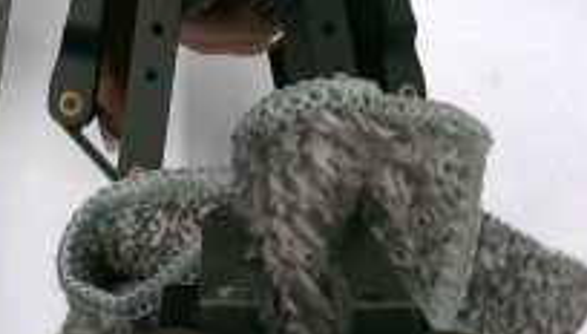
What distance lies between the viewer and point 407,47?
15.9cm

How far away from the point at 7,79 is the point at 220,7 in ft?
0.547

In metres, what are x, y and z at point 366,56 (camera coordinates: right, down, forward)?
(0.018, -0.028, 0.164)

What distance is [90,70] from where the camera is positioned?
0.453ft

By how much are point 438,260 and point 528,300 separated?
0.021m

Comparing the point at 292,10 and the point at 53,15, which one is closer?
the point at 292,10

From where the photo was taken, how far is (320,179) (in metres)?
0.086

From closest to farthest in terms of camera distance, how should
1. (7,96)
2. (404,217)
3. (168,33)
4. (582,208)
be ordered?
1. (404,217)
2. (168,33)
3. (7,96)
4. (582,208)

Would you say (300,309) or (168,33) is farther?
(168,33)

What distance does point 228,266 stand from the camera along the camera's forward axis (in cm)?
8.2

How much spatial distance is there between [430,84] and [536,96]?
0.187ft

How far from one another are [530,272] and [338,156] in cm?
4.4

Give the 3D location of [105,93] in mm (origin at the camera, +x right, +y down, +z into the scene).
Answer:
(-45, -18, 146)

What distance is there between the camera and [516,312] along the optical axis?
0.110m

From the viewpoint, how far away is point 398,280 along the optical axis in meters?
0.078

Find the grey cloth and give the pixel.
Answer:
[355, 188]

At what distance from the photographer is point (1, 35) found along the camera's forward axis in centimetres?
111.8

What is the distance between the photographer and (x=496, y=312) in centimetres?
11.2
